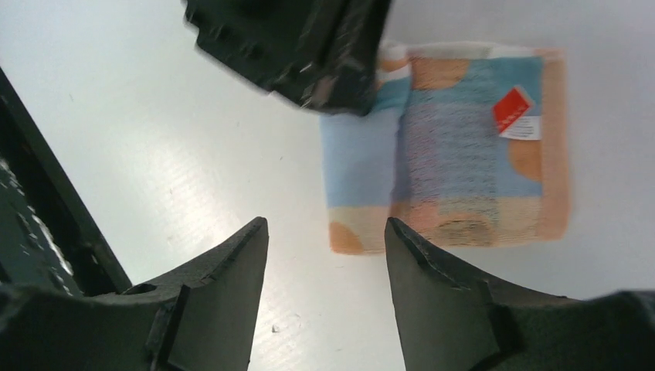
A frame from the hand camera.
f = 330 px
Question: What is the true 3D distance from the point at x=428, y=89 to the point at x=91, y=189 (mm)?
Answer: ~235 mm

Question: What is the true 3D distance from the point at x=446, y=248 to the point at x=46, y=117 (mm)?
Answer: ~285 mm

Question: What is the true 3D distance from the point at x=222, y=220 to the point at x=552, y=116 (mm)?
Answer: ~223 mm

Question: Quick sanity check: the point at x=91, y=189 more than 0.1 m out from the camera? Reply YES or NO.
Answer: YES

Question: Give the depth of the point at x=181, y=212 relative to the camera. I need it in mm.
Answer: ~227 mm

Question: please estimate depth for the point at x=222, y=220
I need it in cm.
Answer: ~22.6 cm

